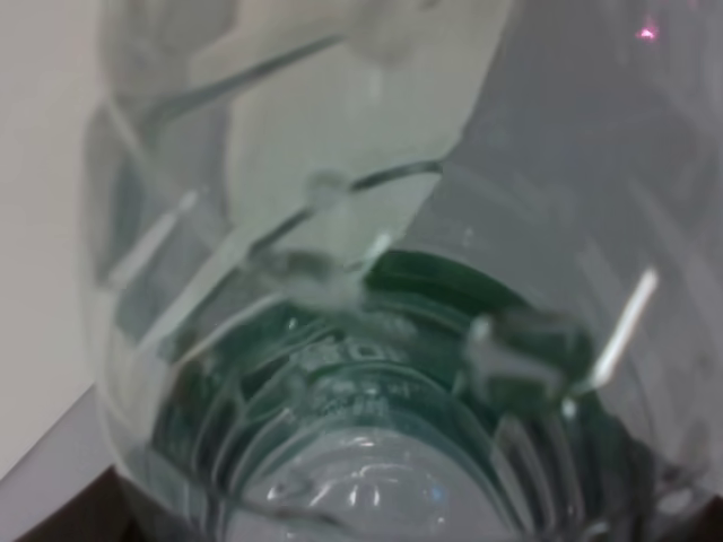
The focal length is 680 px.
does pixel column 93, row 95 sit closer to the lens than pixel column 34, row 413 does
(Y/N) Y
Given 110mm, is pixel column 64, row 101 nearer the camera than that? (Y/N) N
Pixel column 40, row 87 further away than pixel column 90, row 509? (Y/N) Y
Pixel column 90, row 509 and pixel column 90, row 40: distance in millimetres? Reply in plain English. Best guess: 147mm.
What's the camera's distance to pixel column 69, row 73 in millimetres? Reply in plain English. Looks like 199mm.
